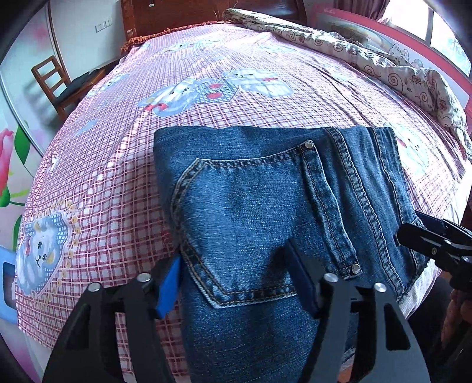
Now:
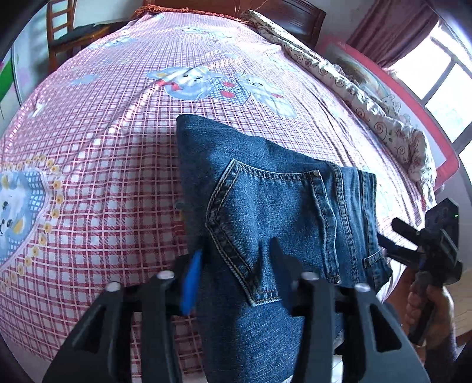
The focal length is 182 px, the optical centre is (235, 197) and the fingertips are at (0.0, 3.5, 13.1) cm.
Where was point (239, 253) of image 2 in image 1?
[195, 251]
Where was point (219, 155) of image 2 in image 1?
[181, 159]
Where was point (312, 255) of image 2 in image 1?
[309, 245]
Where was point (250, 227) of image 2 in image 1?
[208, 222]
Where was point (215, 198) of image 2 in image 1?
[174, 200]
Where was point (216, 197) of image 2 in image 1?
[175, 199]
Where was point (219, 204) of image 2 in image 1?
[176, 205]
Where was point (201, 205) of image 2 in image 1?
[169, 210]
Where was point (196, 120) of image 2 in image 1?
[166, 132]
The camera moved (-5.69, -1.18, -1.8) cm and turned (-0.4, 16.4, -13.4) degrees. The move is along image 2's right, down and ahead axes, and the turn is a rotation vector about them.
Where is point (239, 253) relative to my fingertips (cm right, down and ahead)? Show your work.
In image 1: (195, 251)
Lens distortion: small
Corrected for the turn = (195, 251) rotated by (0.4, -16.4, 13.4) degrees = (122, 238)
Parallax in x = 122 - 239 = -117 px
Pixels from centre = 122 - 235 = -113 px
Depth = (focal length * move right - pixels from centre * move ahead) / parallax = (182 * (-5.69) - (-113) * (-1.8)) / (-117) = (-1035.58 - 203.4) / (-117) = -1238.98 / (-117) = 10.6 cm
Right of the camera = (x - centre x) * depth / focal length = (239 - 235) * 10.6 / 182 = 0.2 cm
Down from the camera = (y - centre y) * depth / focal length = (253 - 197) * 10.6 / 182 = 3.3 cm
From the fingertips = (right, down, depth) - fingertips = (0.2, 3.3, 10.6) - (0.0, 3.5, 13.1) = (0.2, -0.2, -2.5) cm
Between the fingers? yes
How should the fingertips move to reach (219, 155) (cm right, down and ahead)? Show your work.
In image 1: (181, 159)
Lens distortion: small
Corrected for the turn = (181, 159) rotated by (0.4, -16.4, 13.4) degrees = (130, 133)
Parallax in x = 130 - 219 = -89 px
Pixels from centre = 130 - 235 = -105 px
Depth = (focal length * move right - pixels from centre * move ahead) / parallax = (182 * (-5.69) - (-105) * (-1.8)) / (-89) = (-1035.58 - 189) / (-89) = -1224.58 / (-89) = 13.8 cm
Right of the camera = (x - centre x) * depth / focal length = (219 - 235) * 13.8 / 182 = -1.2 cm
Down from the camera = (y - centre y) * depth / focal length = (155 - 197) * 13.8 / 182 = -3.2 cm
From the fingertips = (right, down, depth) - fingertips = (-1.2, -3.2, 13.8) - (0.0, 3.5, 13.1) = (-1.2, -6.7, 0.7) cm
Between the fingers? no
